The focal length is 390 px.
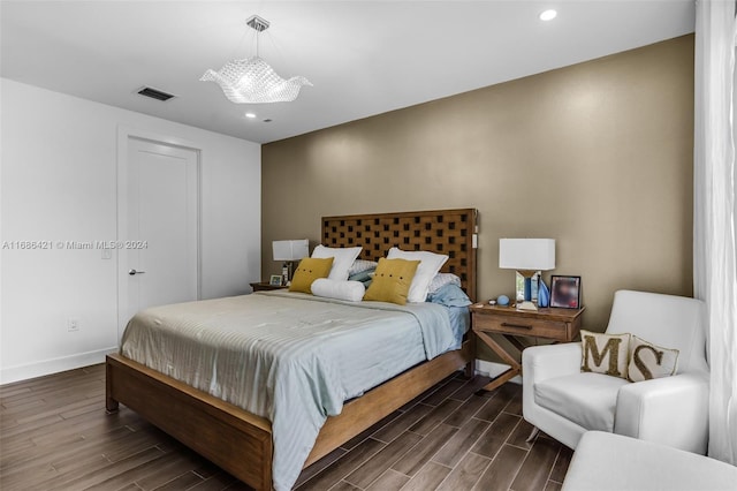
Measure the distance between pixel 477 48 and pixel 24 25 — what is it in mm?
3044

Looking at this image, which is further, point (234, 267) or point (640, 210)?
point (234, 267)

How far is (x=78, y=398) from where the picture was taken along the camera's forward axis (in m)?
3.10

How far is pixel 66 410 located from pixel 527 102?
4.32 metres

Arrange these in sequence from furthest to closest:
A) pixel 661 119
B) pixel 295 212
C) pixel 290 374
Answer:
pixel 295 212
pixel 661 119
pixel 290 374

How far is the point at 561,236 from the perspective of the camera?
3.18m

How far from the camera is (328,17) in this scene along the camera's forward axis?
2443 millimetres

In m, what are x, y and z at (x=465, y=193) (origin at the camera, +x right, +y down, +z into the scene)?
(0.92, -0.49, 3.71)

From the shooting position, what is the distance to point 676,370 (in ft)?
7.22

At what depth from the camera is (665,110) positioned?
9.05 feet

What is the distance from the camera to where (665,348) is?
221 centimetres

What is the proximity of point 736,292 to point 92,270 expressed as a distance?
494 cm

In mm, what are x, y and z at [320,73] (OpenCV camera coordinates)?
(-393, -1414, 3240)

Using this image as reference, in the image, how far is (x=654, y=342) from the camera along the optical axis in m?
2.36

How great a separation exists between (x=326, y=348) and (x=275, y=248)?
2947mm

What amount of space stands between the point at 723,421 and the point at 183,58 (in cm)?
393

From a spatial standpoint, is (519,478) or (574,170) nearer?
(519,478)

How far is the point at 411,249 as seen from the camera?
13.1 feet

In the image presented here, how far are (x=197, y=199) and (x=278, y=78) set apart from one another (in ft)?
9.70

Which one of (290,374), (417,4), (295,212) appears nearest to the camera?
(290,374)

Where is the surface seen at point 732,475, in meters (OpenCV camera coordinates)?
(1.17, 0.74, 1.27)

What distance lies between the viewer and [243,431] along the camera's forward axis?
185cm
